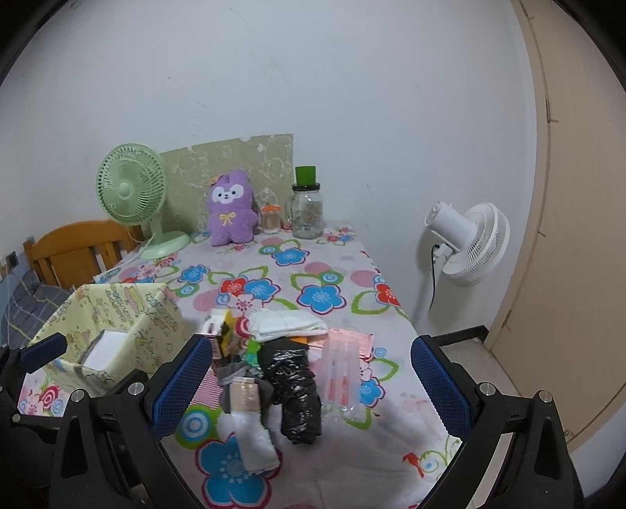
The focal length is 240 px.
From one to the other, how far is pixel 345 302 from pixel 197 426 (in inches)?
11.05

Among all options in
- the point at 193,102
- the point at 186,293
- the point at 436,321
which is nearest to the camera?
the point at 186,293

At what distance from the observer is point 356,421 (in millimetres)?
203

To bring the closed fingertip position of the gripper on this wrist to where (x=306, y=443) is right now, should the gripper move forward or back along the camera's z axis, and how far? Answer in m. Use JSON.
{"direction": "forward", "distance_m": 0.054}

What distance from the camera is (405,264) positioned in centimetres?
85.3

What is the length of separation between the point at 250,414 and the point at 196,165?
702mm

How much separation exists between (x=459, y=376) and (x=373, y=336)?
238 mm

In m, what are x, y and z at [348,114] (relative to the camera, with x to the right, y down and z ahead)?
(0.109, -0.450, 0.600)

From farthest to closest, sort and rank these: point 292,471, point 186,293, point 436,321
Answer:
point 436,321 > point 186,293 > point 292,471

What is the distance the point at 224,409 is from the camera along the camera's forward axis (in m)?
0.196

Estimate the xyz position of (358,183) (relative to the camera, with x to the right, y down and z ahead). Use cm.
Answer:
(14.7, -26.2, 70.4)

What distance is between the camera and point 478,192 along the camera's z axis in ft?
2.385

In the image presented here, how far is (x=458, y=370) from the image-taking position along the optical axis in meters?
0.075

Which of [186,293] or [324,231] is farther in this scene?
[324,231]

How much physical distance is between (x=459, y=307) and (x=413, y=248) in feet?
1.534

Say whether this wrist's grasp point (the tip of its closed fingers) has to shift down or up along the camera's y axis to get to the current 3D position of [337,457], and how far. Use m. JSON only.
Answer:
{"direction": "down", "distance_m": 0.135}

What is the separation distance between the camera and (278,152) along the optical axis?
2.111 feet

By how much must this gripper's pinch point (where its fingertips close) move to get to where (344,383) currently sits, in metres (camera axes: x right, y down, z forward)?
(0.034, 0.082, 0.100)

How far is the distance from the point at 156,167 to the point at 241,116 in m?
0.291

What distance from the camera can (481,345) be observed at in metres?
1.103

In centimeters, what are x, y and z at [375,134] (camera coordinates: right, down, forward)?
(19.5, -40.4, 63.3)

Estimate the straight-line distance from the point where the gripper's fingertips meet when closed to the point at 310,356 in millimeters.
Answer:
168

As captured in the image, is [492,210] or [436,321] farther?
[436,321]

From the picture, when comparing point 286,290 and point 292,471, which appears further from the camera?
point 286,290

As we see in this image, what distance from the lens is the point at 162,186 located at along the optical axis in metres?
0.480

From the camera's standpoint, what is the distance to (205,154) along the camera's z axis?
62.0 centimetres

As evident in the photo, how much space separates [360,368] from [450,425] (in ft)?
0.625
